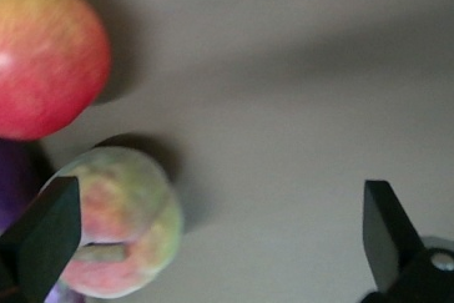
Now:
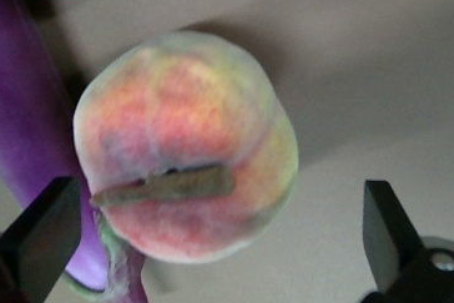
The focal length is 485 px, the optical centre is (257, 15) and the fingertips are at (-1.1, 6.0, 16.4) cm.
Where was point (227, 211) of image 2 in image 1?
[123, 270]
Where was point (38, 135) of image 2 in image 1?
[14, 206]
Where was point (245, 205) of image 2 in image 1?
[134, 267]
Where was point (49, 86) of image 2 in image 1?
[23, 174]
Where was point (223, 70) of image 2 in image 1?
[126, 184]
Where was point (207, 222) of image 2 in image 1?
[111, 276]
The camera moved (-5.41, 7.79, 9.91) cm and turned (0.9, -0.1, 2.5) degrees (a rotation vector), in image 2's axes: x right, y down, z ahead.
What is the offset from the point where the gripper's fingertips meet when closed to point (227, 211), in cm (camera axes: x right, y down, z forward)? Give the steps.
Same point in image 1: (123, 270)
Lens distortion: small
Without the rotation = (123, 270) rotated by (-0.9, 0.1, -2.5) degrees = (134, 285)
Shift in x = 134 - 227 = -93 px
Pixels from centre = 134 - 257 = -123 px
Depth = (focal length * move right - pixels from centre * move ahead) / shift = (485 * (-5.41) - (-123) * 9.91) / (-93) = (-2623.85 - (-1218.93)) / (-93) = -1404.92 / (-93) = 15.1 cm
Right of the camera = (x - centre x) * depth / focal length = (227 - 257) * 15.1 / 485 = -0.9 cm
Down from the camera = (y - centre y) * depth / focal length = (211 - 15) * 15.1 / 485 = 6.1 cm
From the fingertips = (right, down, depth) - fingertips = (-0.9, 6.1, 15.1) - (-1.1, 6.0, 16.4) = (0.2, 0.1, -1.3) cm
Between the fingers? yes
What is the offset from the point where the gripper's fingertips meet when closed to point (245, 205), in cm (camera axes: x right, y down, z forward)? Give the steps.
Same point in image 1: (134, 267)
Lens distortion: small
Without the rotation = (134, 267) rotated by (-0.9, 0.1, -2.5) degrees = (145, 282)
Shift in x = 145 - 245 = -100 px
Pixels from centre = 145 - 257 = -112 px
Depth = (focal length * move right - pixels from centre * move ahead) / shift = (485 * (-5.41) - (-112) * 9.91) / (-100) = (-2623.85 - (-1109.92)) / (-100) = -1513.93 / (-100) = 15.1 cm
Right of the camera = (x - centre x) * depth / focal length = (245 - 257) * 15.1 / 485 = -0.4 cm
Down from the camera = (y - centre y) * depth / focal length = (205 - 15) * 15.1 / 485 = 5.9 cm
From the fingertips = (right, down, depth) - fingertips = (-0.4, 5.9, 15.1) - (-1.1, 6.0, 16.4) = (0.7, -0.1, -1.3) cm
Between the fingers? yes
